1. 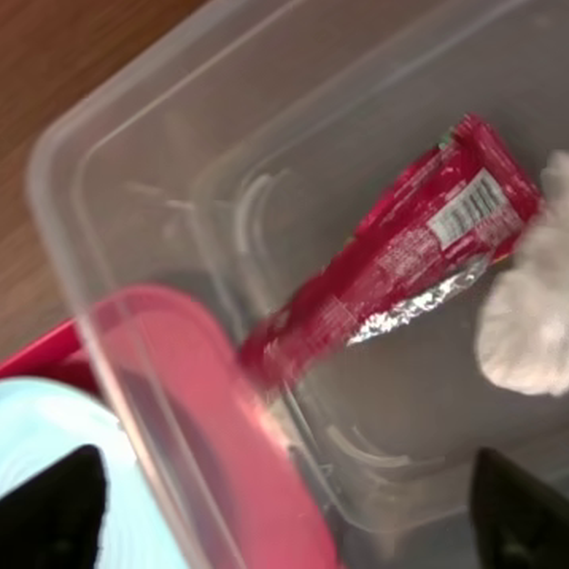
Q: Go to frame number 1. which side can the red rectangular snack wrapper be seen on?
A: right
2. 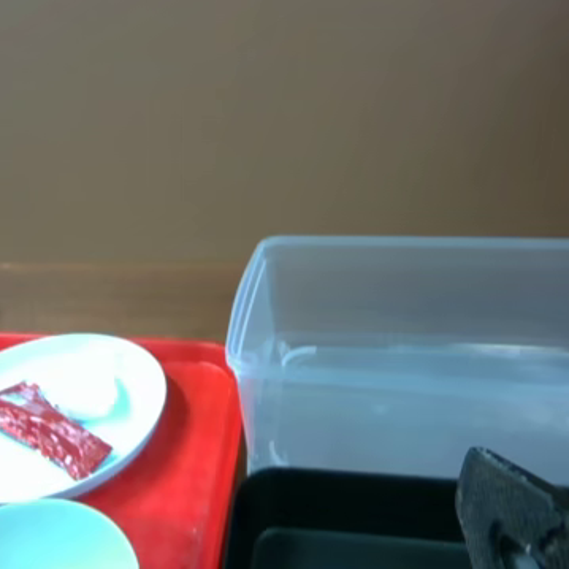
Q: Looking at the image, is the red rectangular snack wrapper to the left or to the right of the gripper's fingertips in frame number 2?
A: left
